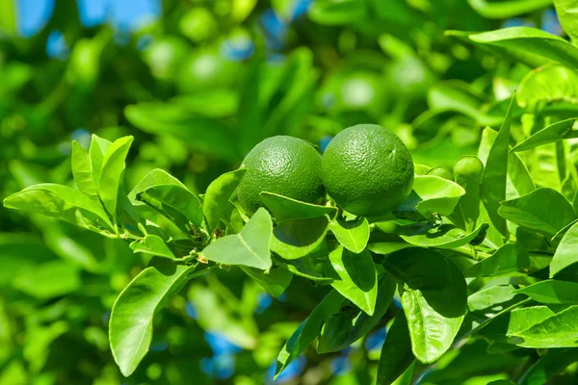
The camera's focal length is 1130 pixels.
[INFO] the green unripe orange at column 367, row 170 width (mm): 56
[INFO] true length of the green leaf at column 497, row 174 (mm): 88
[INFO] distance from the green leaf at column 497, row 174 to the green unripe orange at column 367, row 170 (mm): 105
[INFO] closer to camera (the shaded leaf at column 245, row 244 vs the green leaf at column 497, row 174): shaded leaf
